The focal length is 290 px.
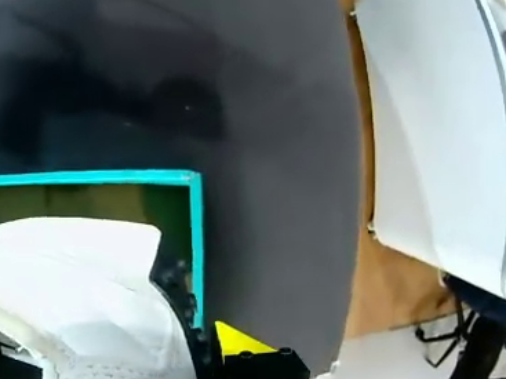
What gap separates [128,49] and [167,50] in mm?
56

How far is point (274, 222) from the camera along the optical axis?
39.6 cm

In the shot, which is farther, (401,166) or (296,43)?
(401,166)

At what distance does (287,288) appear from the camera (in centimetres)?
40.4

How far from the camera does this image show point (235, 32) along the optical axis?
14.88 inches

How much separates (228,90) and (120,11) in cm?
20.8

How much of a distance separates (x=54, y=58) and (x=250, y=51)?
0.291m

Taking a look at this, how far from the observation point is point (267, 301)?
1.312 feet

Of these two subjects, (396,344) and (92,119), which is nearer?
(92,119)

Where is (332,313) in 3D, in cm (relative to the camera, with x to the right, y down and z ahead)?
(13.4, 19.0, 42.1)

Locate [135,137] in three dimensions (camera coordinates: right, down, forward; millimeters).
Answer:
(-152, -71, 359)

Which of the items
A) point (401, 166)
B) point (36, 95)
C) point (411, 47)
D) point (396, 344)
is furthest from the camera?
point (396, 344)

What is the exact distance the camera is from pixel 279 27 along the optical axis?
389 mm

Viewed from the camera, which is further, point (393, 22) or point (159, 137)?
point (393, 22)

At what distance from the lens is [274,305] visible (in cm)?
40.2

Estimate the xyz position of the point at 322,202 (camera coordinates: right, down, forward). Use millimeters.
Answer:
(99, 16, 408)

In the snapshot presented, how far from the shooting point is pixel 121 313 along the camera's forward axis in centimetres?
7.1

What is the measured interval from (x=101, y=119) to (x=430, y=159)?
3.011 feet

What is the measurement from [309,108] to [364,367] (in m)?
1.279

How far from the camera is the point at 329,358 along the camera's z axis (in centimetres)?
42.6

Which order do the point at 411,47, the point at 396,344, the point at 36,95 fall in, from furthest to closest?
the point at 396,344
the point at 411,47
the point at 36,95

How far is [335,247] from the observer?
0.415 m

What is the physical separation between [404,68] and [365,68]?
28.2cm
